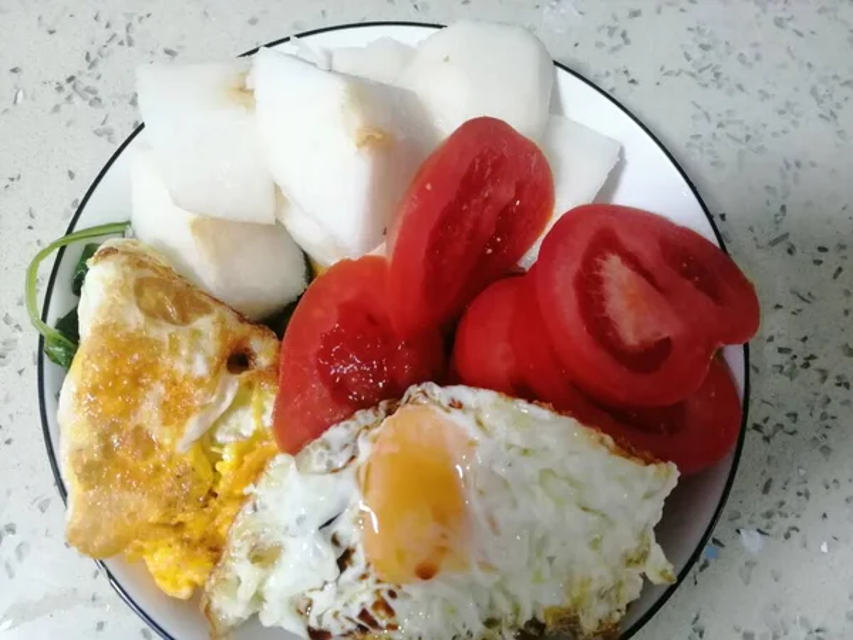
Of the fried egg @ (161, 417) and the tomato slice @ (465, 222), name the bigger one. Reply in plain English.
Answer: Of the fried egg @ (161, 417) and the tomato slice @ (465, 222), the bigger one in real life is the fried egg.
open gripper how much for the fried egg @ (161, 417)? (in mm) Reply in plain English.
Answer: A gripper closing on the fried egg @ (161, 417) needs an opening of about 56 mm.
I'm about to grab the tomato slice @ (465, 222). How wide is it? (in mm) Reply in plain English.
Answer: To fit around the tomato slice @ (465, 222), the fingers should spread 34 mm.
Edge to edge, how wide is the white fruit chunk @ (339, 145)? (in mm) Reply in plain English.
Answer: The span of the white fruit chunk @ (339, 145) from edge to edge is 43 mm.
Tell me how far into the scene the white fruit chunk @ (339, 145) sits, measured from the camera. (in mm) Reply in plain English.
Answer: From the lens, the white fruit chunk @ (339, 145) is about 324 mm away.
